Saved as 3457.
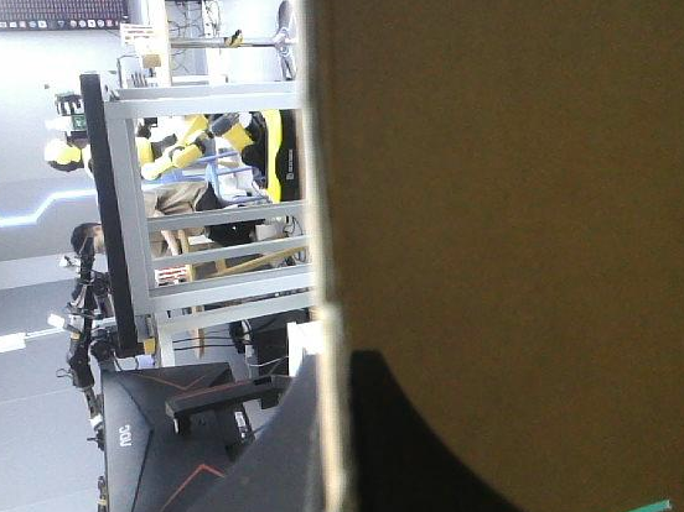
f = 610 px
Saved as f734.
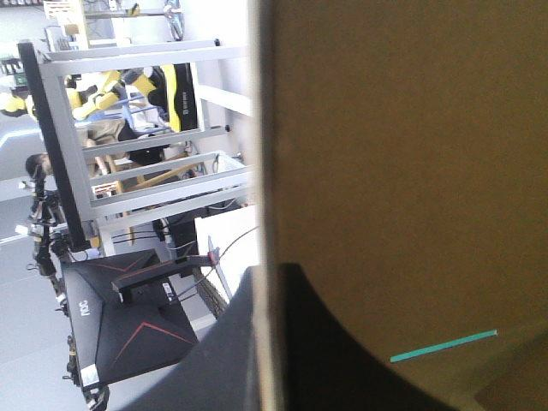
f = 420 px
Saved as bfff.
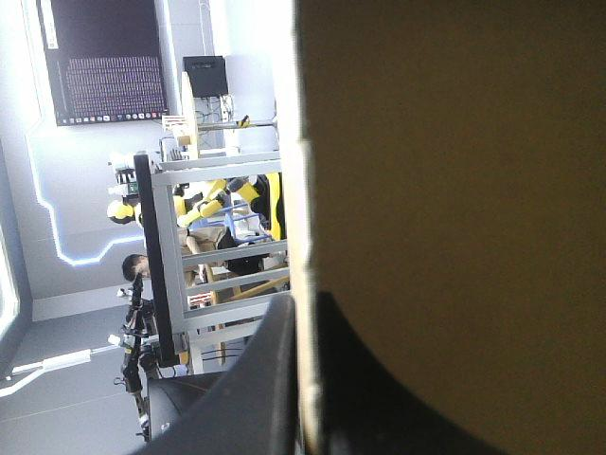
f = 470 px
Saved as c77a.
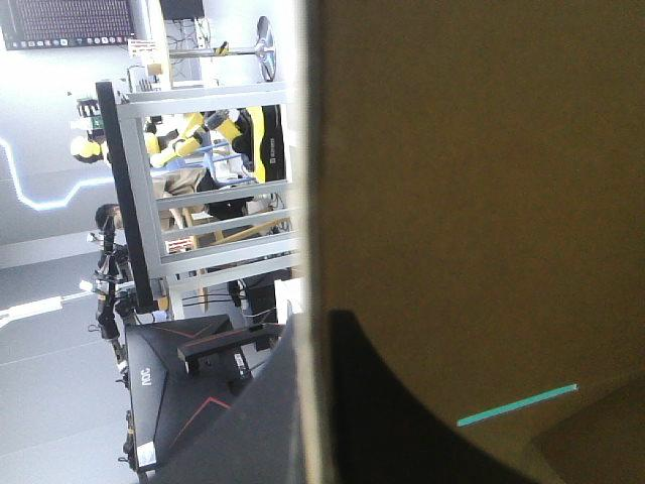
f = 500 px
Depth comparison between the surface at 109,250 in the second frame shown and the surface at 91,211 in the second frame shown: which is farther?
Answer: the surface at 109,250 in the second frame shown
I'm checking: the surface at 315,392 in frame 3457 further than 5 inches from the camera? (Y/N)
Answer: N
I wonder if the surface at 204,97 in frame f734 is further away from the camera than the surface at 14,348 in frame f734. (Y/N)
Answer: N
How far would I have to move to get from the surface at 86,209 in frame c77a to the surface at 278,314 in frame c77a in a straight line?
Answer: 140.3 inches
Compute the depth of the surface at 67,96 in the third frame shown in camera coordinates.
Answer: 179.9 inches
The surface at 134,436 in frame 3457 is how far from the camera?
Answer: 58.7 inches
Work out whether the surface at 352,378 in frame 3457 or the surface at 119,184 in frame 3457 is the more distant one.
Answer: the surface at 119,184 in frame 3457
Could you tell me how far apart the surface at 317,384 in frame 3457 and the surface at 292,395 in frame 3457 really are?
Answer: 0.2 inches
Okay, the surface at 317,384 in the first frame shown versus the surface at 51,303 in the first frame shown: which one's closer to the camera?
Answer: the surface at 317,384 in the first frame shown
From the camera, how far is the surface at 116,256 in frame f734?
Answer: 65.4 inches
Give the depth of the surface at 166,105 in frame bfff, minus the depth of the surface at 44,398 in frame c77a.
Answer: 60.1 inches
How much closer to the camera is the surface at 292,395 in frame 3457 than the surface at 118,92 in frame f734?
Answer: 99.1 inches
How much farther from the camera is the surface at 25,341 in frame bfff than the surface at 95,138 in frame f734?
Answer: 57.1 inches
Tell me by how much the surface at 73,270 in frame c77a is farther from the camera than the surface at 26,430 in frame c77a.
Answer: 51.7 inches
